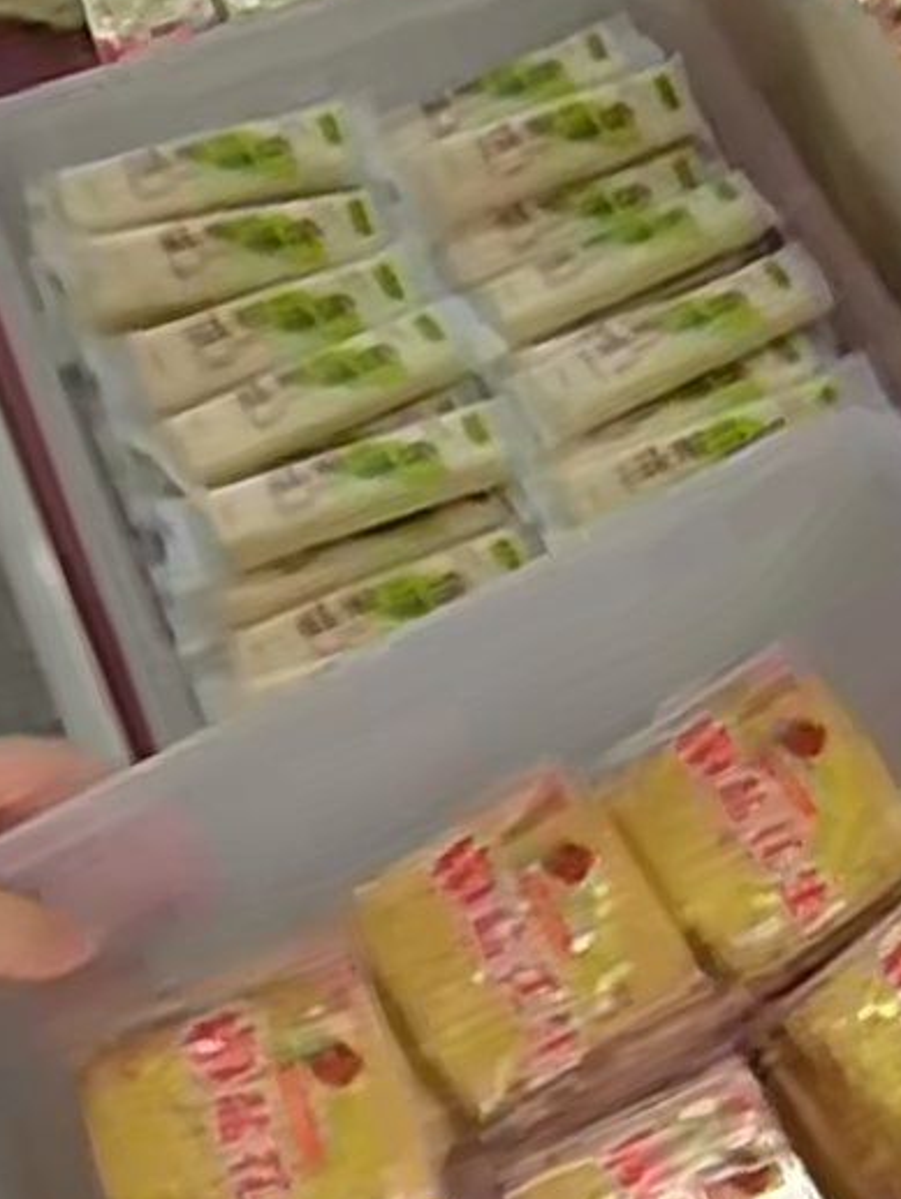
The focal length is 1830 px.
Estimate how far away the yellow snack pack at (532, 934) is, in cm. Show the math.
Edge pixels: (405, 1032), (649, 878)
Physical span: about 7.5 cm
Span in the image = sqrt((649 - 405)^2 + (1032 - 878)^2) = 289 px
Depth = focal length * physical span / span in the image = 1830 * 7.5 / 289 = 47.5 cm
